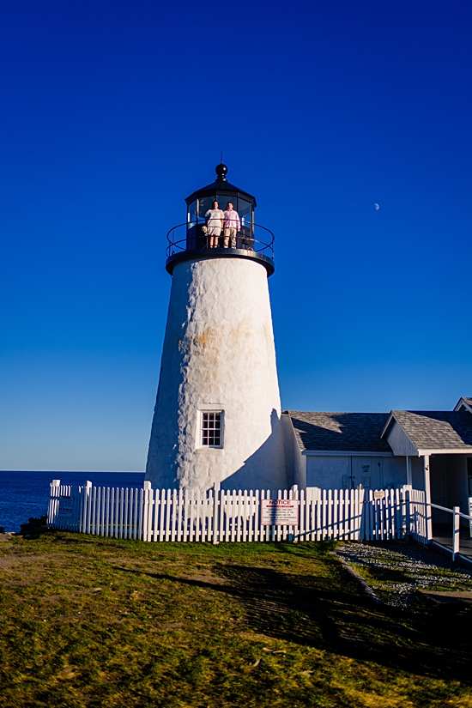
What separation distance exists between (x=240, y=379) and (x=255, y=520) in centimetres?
450

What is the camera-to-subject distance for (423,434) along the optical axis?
53.8 ft

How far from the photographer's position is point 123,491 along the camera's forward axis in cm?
1517

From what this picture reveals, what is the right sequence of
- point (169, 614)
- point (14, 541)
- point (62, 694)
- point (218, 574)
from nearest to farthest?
point (62, 694)
point (169, 614)
point (218, 574)
point (14, 541)

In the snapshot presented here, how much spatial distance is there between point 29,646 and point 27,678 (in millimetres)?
914

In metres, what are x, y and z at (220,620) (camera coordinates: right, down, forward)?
(-0.19, 3.37, 7.57)

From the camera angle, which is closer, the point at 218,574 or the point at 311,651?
the point at 311,651

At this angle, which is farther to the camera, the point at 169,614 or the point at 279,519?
the point at 279,519

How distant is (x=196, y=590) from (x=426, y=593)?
140 inches

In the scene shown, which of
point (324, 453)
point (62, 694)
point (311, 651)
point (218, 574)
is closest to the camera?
point (62, 694)

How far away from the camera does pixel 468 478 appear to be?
1742 centimetres

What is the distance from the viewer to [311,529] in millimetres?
15047

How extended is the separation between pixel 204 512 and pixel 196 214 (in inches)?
388

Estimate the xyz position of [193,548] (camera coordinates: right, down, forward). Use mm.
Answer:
(-975, 4473, 13789)

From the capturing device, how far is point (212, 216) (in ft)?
61.9

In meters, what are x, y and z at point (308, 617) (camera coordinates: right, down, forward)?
(0.95, 3.44, 7.84)

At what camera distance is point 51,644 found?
6.52m

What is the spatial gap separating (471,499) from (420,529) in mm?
2108

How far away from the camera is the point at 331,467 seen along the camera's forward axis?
1744 cm

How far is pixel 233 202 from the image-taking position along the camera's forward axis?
19.7 meters

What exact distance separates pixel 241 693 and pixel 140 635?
6.43 ft

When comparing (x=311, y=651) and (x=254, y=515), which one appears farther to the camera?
(x=254, y=515)

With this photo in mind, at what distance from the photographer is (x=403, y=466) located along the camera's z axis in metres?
17.7
